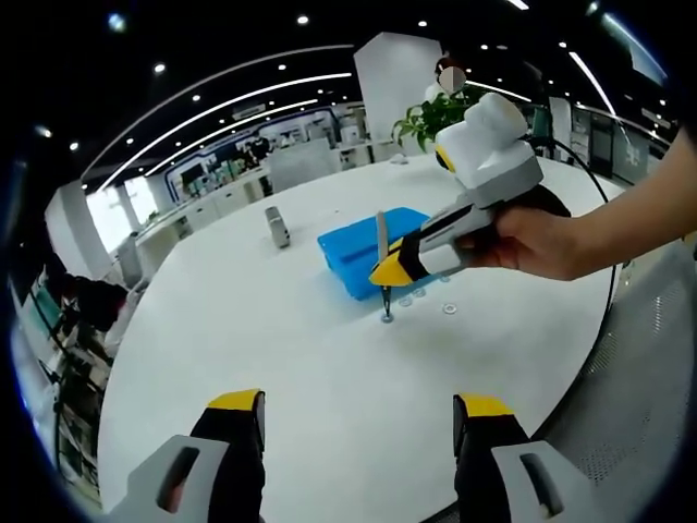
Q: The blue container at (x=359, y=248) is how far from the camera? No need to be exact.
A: The depth is 15 inches.
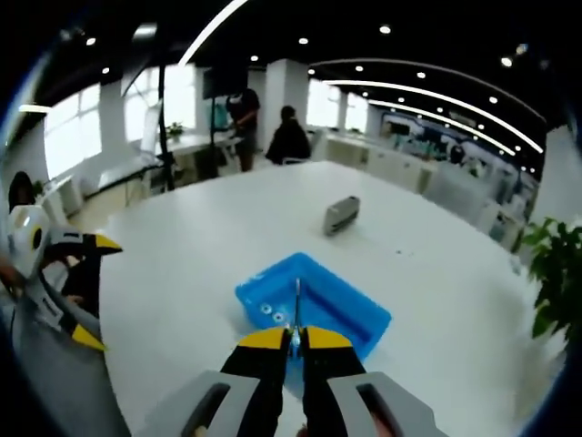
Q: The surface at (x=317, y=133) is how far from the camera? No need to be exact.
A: The depth is 80 inches.
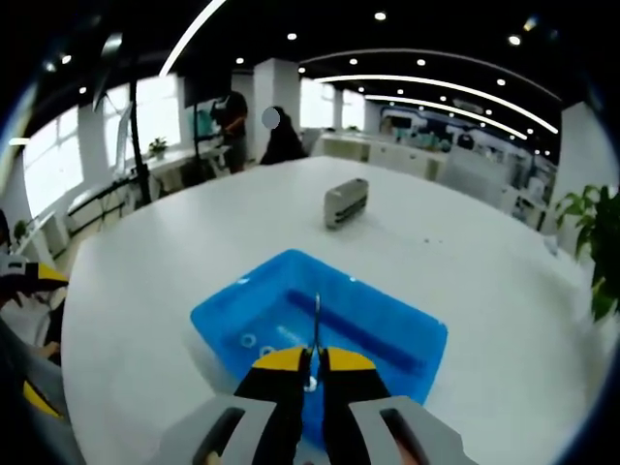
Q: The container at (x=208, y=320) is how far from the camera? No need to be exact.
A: The depth is 6 inches.
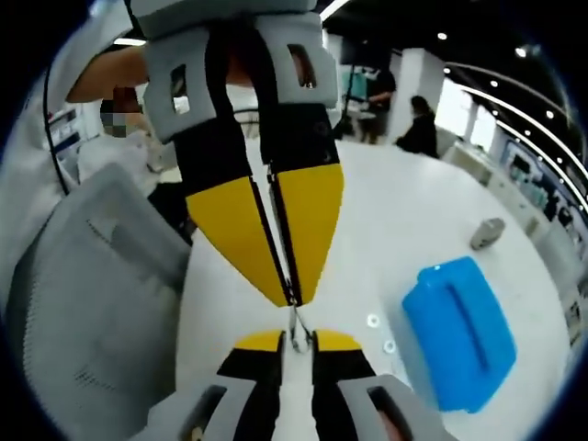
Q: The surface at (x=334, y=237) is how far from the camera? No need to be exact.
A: The depth is 11 inches.
